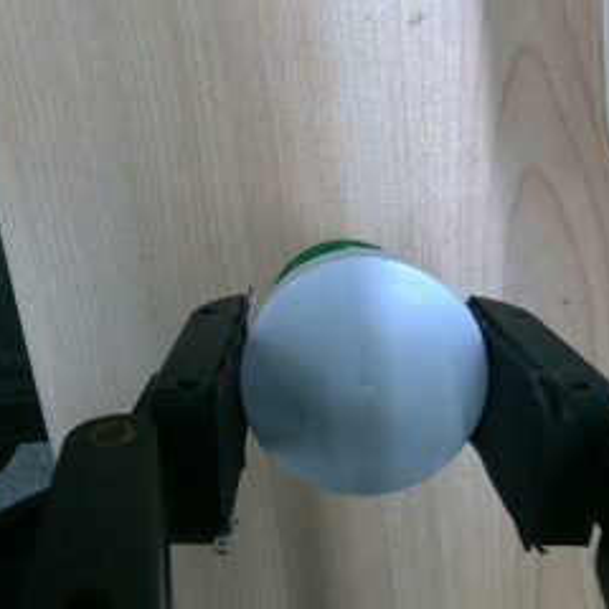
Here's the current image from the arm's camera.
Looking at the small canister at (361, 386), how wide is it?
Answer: Something like 3.9 cm.
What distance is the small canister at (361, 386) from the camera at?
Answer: The depth is 8.5 cm.
